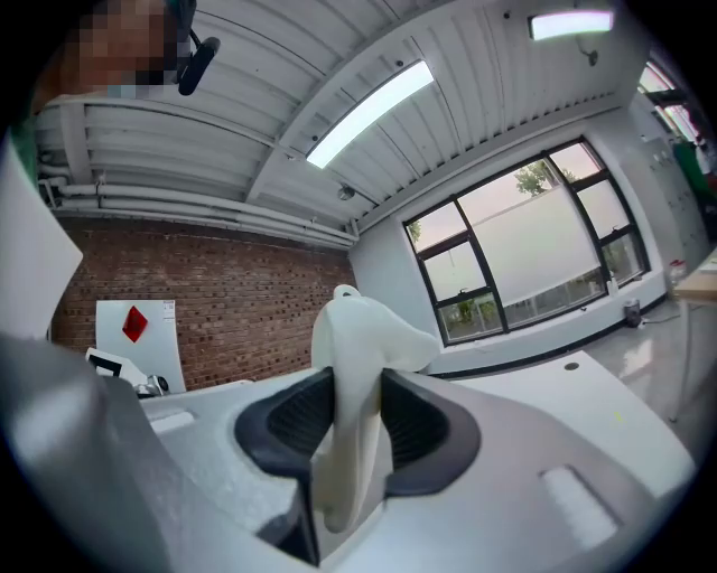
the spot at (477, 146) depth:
1.64 m.
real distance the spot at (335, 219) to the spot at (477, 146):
2.47 m.
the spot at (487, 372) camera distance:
1.75 m.
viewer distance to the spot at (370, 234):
2.96 m.
